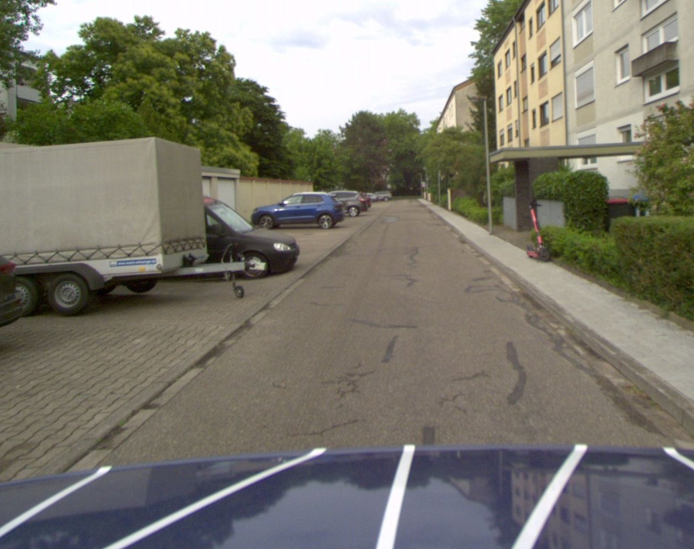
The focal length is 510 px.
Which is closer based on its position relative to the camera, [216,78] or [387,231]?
[387,231]

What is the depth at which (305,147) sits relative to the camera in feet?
250

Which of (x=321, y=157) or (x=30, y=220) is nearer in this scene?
(x=30, y=220)

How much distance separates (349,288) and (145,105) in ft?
81.1

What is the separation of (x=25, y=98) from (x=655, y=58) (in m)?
44.3

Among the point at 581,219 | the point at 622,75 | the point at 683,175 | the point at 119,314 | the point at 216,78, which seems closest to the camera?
the point at 683,175

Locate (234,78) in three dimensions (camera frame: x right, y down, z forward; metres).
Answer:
(-7.73, -13.70, 35.16)

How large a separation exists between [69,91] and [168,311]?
30651 mm

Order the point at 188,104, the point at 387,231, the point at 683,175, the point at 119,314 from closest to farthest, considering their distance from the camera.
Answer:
the point at 683,175 → the point at 119,314 → the point at 387,231 → the point at 188,104

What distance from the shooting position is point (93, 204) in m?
7.66

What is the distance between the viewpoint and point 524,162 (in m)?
13.3

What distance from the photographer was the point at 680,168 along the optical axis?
725 cm

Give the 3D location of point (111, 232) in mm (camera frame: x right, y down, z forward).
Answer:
(-3281, -648, 7692)

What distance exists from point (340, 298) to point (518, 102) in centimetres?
2886

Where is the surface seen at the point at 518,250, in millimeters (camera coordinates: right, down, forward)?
(4404, -593, 12529)

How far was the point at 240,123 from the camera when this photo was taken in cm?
3647

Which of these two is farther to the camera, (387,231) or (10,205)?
(387,231)

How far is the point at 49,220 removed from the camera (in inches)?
307

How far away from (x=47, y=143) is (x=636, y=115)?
2510 centimetres

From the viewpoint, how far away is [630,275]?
231 inches

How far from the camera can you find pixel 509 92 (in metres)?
35.6

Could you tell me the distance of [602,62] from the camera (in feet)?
57.3

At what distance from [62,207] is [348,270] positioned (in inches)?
218
